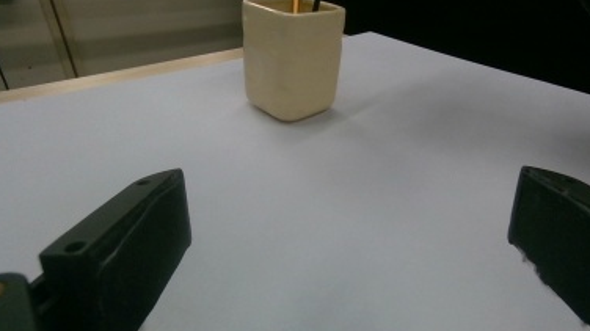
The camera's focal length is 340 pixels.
Tell me how far into the scene the cup sits, measured from the camera. Round it. Spell it out.
Thirty-one centimetres.
What's the cup's width? Round it. Spell it out.
Ten centimetres.
